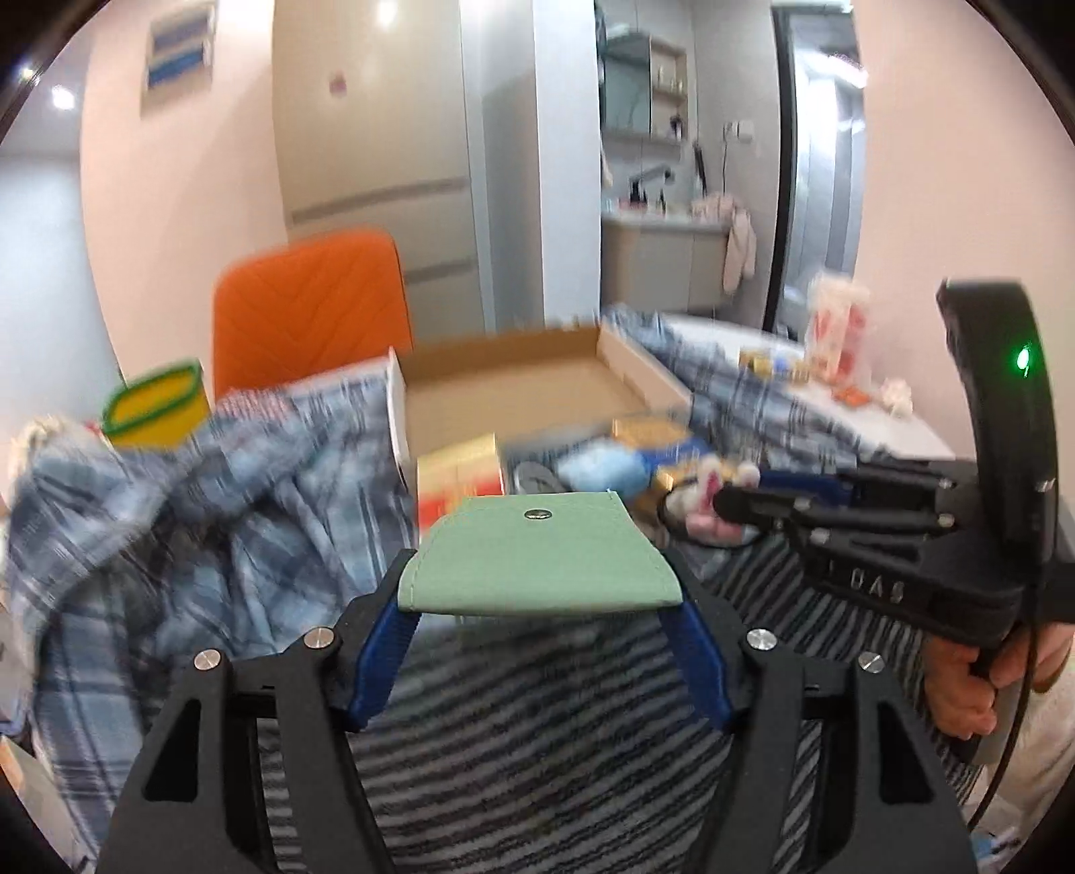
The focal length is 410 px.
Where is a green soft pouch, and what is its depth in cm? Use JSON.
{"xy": [537, 554], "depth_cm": 11.1}
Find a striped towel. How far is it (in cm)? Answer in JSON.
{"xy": [537, 725], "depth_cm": 13.0}
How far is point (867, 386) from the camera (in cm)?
42.1
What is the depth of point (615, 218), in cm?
135.0
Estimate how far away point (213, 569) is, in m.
0.210
